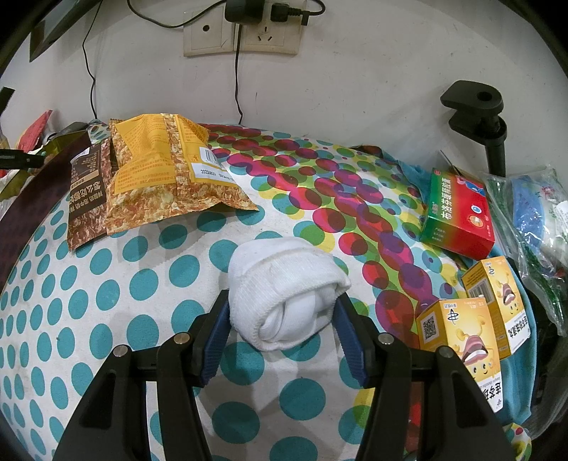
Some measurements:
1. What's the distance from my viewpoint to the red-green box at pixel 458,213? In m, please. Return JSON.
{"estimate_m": 0.150}
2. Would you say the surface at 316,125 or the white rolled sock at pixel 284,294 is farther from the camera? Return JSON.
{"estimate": "surface at 316,125"}
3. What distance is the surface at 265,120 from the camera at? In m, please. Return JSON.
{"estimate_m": 0.279}
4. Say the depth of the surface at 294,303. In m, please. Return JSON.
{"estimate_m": 0.088}
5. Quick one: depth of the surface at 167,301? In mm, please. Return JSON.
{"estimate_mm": 119}
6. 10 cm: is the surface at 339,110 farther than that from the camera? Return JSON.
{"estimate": true}
